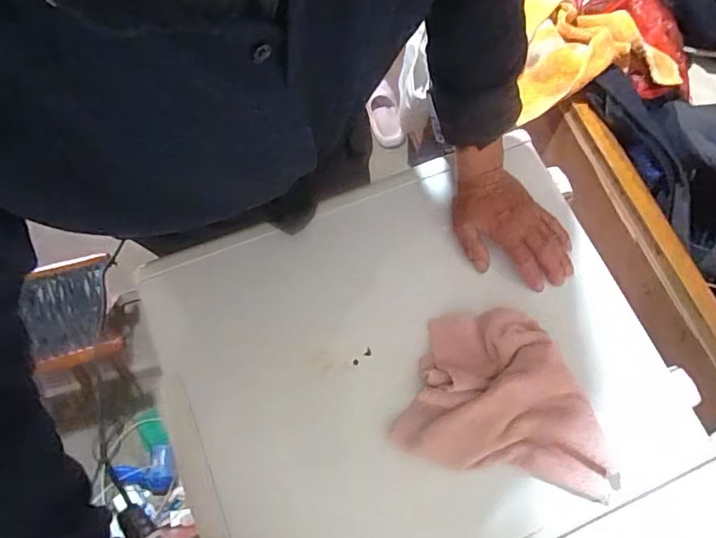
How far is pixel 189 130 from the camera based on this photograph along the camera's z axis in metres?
0.280

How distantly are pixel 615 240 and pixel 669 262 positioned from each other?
96 mm

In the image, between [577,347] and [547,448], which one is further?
[577,347]

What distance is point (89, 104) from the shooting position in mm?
225

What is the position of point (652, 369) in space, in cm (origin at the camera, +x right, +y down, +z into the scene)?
(32.5, 11.1, 56.4)

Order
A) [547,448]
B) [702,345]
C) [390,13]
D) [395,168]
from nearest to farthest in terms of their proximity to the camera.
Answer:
[390,13], [547,448], [702,345], [395,168]

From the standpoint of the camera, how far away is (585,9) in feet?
2.806

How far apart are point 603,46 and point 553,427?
528 millimetres

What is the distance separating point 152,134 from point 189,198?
102 mm

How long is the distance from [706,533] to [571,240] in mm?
350

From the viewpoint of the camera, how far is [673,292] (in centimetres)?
68.2

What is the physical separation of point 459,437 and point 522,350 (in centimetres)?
10.9

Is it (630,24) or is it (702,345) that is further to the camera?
(630,24)

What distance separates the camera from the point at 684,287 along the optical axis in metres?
0.665

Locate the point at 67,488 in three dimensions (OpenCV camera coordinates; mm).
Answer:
(-216, 163, 379)

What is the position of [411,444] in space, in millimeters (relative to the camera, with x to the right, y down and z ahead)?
(54, 176, 511)

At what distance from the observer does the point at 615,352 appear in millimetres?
565

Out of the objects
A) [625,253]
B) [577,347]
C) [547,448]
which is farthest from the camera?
[625,253]

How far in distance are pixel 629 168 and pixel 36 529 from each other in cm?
76.2

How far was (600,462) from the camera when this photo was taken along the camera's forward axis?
0.515 m

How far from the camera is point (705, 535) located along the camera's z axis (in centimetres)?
55.7

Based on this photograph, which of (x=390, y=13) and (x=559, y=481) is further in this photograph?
(x=559, y=481)

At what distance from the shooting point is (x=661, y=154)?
680 mm
